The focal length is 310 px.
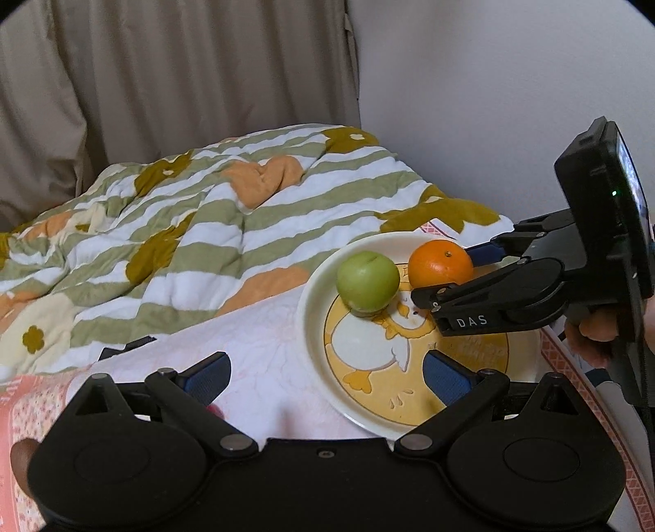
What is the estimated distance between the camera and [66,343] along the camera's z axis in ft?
1.535

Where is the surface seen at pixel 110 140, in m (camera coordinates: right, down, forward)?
(-0.874, -0.587, 0.899)

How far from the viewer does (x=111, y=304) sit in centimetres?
53.2

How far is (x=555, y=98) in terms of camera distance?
0.416 meters

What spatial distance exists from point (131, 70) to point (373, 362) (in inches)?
51.08

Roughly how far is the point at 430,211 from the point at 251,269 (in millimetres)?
351

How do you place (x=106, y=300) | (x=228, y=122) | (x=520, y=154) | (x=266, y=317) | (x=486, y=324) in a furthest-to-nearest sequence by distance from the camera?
(x=228, y=122) → (x=520, y=154) → (x=106, y=300) → (x=266, y=317) → (x=486, y=324)

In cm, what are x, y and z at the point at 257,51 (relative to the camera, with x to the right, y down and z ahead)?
(-27.8, -93.3, 93.4)

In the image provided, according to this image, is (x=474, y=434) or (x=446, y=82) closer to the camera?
(x=474, y=434)

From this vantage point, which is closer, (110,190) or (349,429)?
(349,429)

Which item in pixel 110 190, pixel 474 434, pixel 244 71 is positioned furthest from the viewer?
pixel 244 71

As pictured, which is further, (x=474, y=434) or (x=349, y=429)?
(x=349, y=429)

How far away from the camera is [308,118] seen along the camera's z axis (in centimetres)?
126.5

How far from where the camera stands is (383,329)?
254 millimetres

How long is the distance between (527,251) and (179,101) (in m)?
1.290

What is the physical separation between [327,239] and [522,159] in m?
0.522

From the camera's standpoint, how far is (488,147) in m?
0.671

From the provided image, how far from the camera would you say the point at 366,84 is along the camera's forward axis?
40.35 inches

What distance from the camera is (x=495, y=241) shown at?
0.230 m

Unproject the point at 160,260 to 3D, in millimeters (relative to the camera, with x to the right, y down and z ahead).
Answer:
(-352, -54, 577)

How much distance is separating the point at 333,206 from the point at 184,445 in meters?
0.682

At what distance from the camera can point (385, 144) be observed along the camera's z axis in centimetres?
110.2

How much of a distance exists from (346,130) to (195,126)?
2.088 ft
